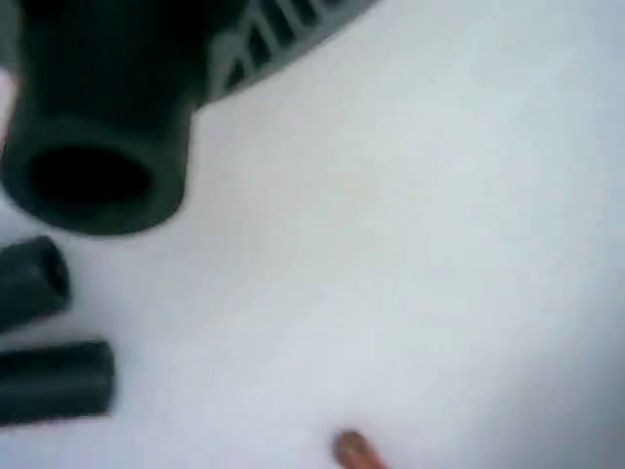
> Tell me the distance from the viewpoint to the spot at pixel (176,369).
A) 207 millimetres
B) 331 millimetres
A
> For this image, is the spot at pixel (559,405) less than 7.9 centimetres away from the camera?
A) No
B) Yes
A
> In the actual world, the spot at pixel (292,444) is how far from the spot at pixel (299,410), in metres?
0.013 metres
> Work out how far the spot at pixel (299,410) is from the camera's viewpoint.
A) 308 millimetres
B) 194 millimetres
B
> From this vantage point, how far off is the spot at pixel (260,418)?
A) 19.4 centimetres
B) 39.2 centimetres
A
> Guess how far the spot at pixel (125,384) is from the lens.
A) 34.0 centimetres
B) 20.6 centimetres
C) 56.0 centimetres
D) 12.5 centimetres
B
